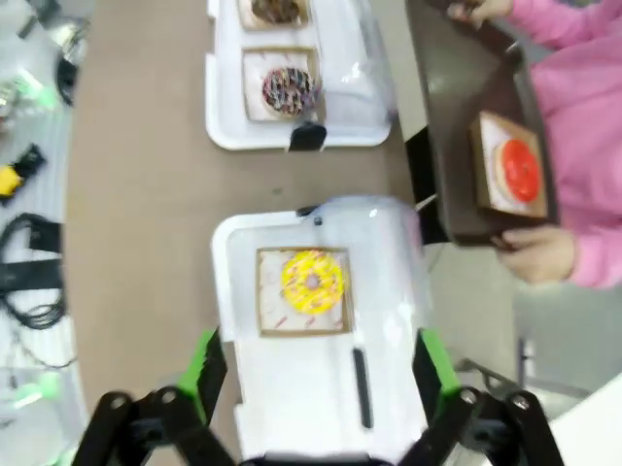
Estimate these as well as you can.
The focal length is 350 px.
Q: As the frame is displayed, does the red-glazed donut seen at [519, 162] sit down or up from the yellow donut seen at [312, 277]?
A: Up.
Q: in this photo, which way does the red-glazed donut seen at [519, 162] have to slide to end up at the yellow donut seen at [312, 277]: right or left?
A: Left.
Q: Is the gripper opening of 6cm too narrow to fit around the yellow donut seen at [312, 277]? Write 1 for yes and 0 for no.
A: 1
